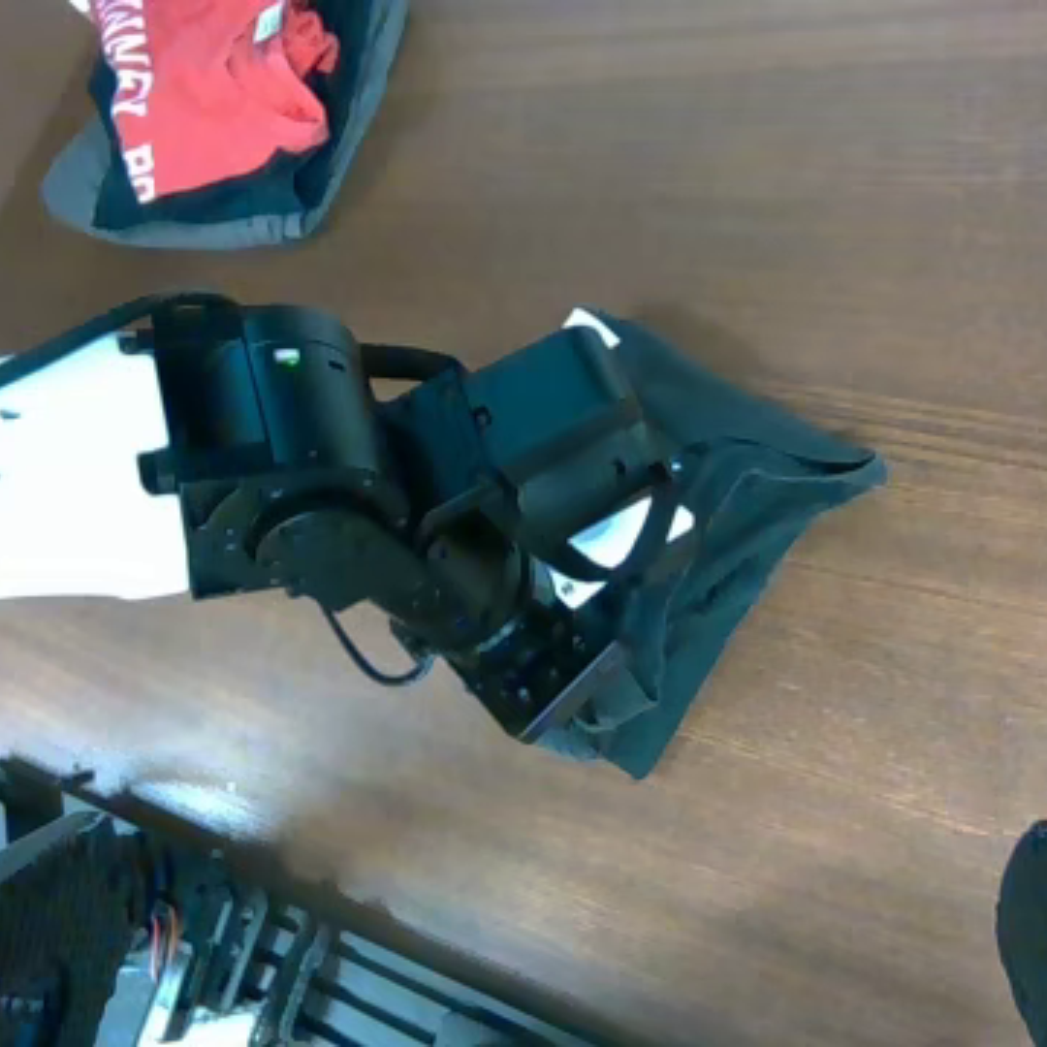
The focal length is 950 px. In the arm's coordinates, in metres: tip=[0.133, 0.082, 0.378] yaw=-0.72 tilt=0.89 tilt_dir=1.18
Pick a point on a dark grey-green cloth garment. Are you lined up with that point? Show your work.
Dark grey-green cloth garment: pixel (769, 469)
Spot straight below the gripper: (887, 908)
Offset right in the picture: about -0.031 m
Offset up in the picture: about 0.213 m
Picture right, in the arm's axes = (cos(yaw), sin(yaw)) = (cos(-0.72), sin(-0.72)) = (0.752, -0.659)
Picture up, in the arm's axes = (-sin(yaw), cos(yaw)) = (0.659, 0.752)
Move = offset right * picture right + offset up * picture up = -0.031 * (0.752, -0.659) + 0.213 * (0.659, 0.752) = (0.117, 0.181) m
Target = tip + move = (0.133, 0.082) + (0.117, 0.181) = (0.250, 0.263) m
Length of the move = sqrt(0.117^2 + 0.181^2) = 0.216 m
Lined up (within 0.02 m)? 0.216 >= 0.02, so no
